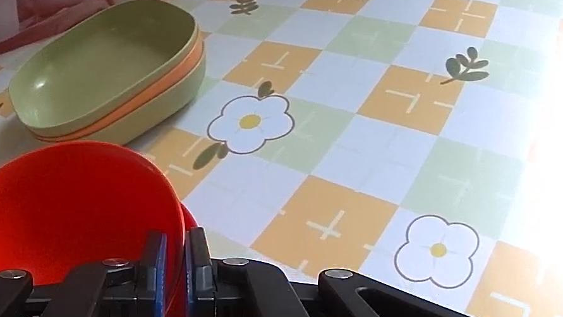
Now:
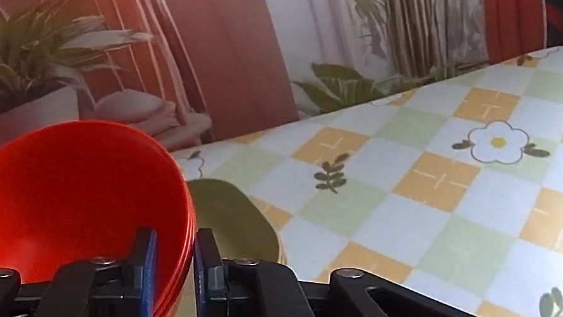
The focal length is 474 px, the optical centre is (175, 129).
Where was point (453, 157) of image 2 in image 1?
out of view
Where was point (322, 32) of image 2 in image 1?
out of view
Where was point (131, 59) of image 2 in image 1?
out of view
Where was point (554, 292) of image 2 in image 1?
[458, 59]
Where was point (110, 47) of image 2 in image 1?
out of view
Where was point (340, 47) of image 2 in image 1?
out of view
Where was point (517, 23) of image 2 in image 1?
out of view
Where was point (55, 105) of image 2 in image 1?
out of view
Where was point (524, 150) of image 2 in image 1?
out of view
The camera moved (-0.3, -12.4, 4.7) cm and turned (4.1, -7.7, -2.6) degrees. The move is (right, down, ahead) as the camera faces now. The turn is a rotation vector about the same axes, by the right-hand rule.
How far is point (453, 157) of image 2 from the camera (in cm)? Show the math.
Match in image 1: out of view, so can't triangulate
Depth ≈ 35.0 cm
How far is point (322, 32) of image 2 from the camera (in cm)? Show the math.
Match in image 1: out of view, so can't triangulate
Depth ≈ 56.0 cm
